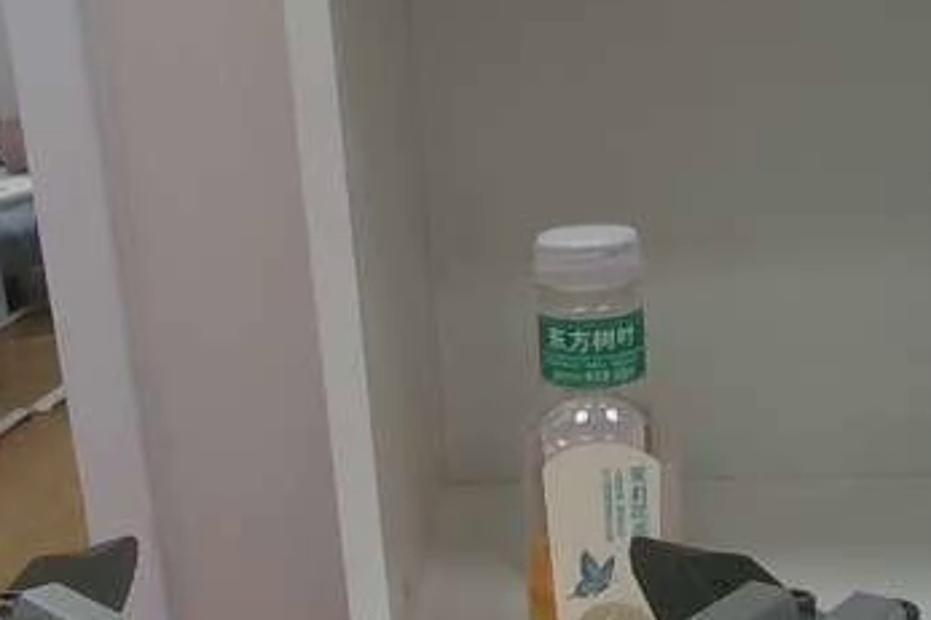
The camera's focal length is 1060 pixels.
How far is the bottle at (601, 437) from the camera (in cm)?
39.3
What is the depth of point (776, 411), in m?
0.637
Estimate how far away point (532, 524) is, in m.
0.411
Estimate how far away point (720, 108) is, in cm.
60.1
